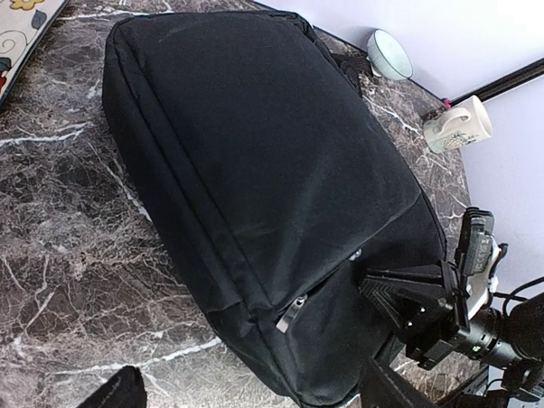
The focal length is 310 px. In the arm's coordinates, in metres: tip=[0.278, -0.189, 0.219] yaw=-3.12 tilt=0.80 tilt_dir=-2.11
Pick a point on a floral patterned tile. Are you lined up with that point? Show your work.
Floral patterned tile: at (3, 36)
Where the gripper would land if it went straight down: (147, 322)
Offset right in the image ≈ -0.210 m
Offset up in the image ≈ 0.292 m
Image right, in the arm's axes = (cos(yaw), sin(yaw)) = (cos(-3.12), sin(-3.12)) = (-1.000, -0.022)
Image up, in the arm's axes = (-sin(yaw), cos(yaw)) = (0.022, -1.000)
Move = offset right × image right + offset up × image up = -0.210 × (-1.000, -0.022) + 0.292 × (0.022, -1.000) = (0.216, -0.287) m
Target = tip + move = (0.278, -0.189) + (0.216, -0.287) = (0.494, -0.476) m
Length of the move = √(0.216² + (-0.287)²) = 0.359 m
Lined up (within 0.02 m)? 0.359 ≥ 0.02, so no
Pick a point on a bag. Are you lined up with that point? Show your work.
Bag: at (269, 178)
Where the gripper would land if it went straight down: (147, 322)
Offset right in the image ≈ 0.071 m
Offset up in the image ≈ 0.116 m
Image right, in the arm's axes = (cos(yaw), sin(yaw)) = (cos(-3.12), sin(-3.12)) = (-1.000, -0.022)
Image up, in the arm's axes = (-sin(yaw), cos(yaw)) = (0.022, -1.000)
Move = offset right × image right + offset up × image up = 0.071 × (-1.000, -0.022) + 0.116 × (0.022, -1.000) = (-0.068, -0.118) m
Target = tip + move = (0.278, -0.189) + (-0.068, -0.118) = (0.210, -0.307) m
Length of the move = √((-0.068)² + (-0.118)²) = 0.136 m
Lined up (within 0.02 m)? 0.136 ≥ 0.02, so no
